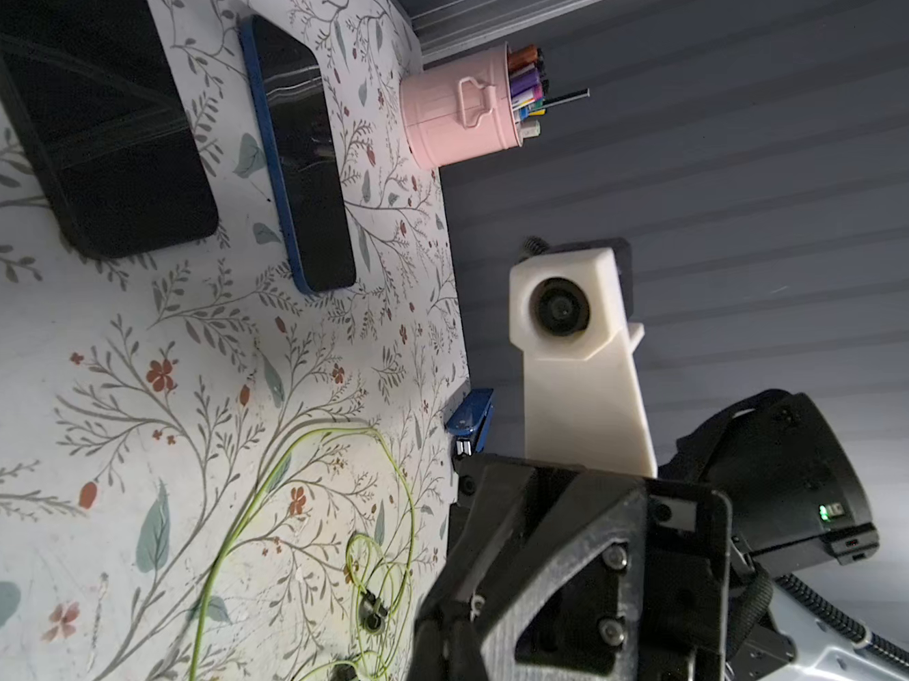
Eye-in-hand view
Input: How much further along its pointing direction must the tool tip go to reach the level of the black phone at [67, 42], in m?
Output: 0.135 m.
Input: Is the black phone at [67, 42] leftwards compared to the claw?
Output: yes
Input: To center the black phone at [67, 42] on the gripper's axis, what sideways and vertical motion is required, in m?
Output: Left by 0.133 m, up by 0.116 m.
